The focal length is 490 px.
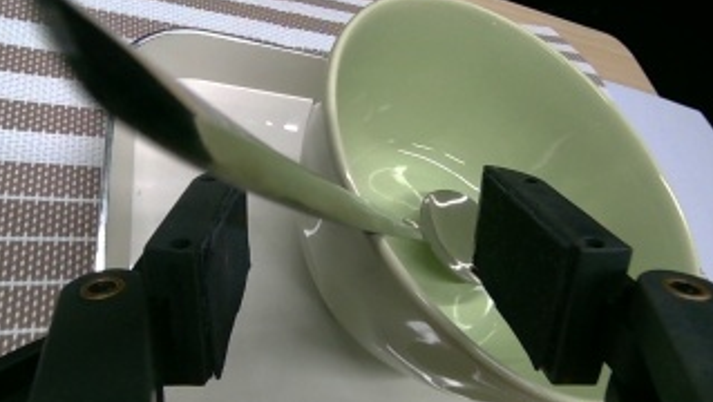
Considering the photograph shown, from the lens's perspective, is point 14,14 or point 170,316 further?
point 14,14

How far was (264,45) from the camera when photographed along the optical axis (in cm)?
17.7

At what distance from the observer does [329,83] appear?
108 millimetres

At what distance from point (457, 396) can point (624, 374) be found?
9.5 centimetres

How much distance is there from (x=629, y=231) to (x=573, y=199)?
0.02m

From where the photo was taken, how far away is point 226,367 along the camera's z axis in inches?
5.19

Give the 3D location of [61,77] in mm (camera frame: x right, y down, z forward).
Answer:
(-97, -41, 154)

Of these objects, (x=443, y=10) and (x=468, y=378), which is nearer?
(x=468, y=378)

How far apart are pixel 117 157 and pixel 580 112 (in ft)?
0.49

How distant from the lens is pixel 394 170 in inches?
7.06

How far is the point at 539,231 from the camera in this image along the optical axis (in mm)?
85

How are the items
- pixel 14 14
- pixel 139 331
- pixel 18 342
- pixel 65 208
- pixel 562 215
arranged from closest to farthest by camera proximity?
pixel 139 331, pixel 562 215, pixel 18 342, pixel 65 208, pixel 14 14

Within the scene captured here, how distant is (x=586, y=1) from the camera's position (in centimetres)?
107.4

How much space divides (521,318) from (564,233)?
0.065ft

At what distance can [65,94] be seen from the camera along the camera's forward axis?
152mm

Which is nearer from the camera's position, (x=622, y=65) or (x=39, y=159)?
(x=39, y=159)

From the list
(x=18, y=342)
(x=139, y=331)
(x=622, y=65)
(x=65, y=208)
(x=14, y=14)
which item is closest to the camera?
(x=139, y=331)

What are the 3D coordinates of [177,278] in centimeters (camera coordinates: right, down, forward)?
(-2.7, 1.2, 7.1)

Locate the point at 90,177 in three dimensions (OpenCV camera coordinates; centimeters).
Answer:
(-8.1, -0.7, 14.3)

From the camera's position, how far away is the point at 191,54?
0.550ft

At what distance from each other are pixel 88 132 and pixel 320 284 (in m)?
0.09

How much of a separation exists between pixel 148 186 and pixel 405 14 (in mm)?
93

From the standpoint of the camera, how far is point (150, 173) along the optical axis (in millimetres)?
149
